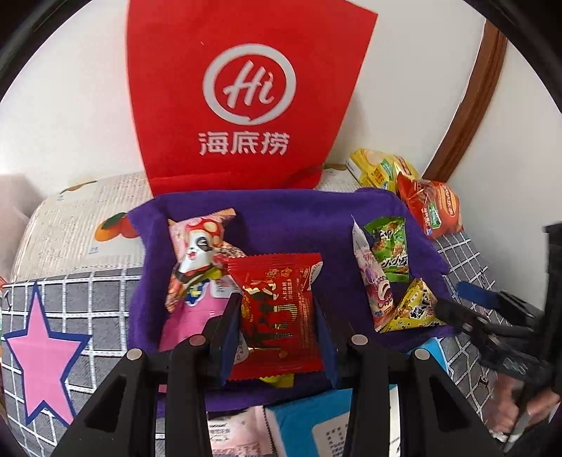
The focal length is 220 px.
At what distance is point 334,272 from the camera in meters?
0.235

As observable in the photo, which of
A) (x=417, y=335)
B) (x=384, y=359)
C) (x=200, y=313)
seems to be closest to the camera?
(x=384, y=359)

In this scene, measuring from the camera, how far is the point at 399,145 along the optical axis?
0.419 meters

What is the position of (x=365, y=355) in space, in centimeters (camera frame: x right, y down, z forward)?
(3.2, 4.0, 6.6)

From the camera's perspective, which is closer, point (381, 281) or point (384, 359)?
point (384, 359)

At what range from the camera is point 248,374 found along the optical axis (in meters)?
0.099

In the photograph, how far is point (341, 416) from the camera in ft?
0.328

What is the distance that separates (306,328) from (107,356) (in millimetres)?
186

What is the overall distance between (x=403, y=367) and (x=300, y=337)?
0.055 metres

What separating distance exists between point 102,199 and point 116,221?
0.223 ft

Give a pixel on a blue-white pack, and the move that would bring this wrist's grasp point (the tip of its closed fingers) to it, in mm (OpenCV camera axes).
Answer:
(309,425), offset (20, 74, -35)

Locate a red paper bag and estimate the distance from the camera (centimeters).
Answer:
[242, 88], 15.6 centimeters

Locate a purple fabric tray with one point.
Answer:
(281, 218)

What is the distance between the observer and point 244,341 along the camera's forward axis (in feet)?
0.337

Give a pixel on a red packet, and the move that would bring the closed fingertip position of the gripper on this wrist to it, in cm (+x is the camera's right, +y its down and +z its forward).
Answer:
(277, 281), offset (0.0, -1.5, -1.8)

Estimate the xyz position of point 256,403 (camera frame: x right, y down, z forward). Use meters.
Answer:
(-0.014, 0.111, 0.121)

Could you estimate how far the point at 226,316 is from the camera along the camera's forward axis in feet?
0.307

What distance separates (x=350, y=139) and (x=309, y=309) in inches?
15.06

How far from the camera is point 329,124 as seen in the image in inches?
8.33

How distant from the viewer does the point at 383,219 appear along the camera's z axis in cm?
24.6

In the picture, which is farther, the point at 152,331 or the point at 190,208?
the point at 190,208
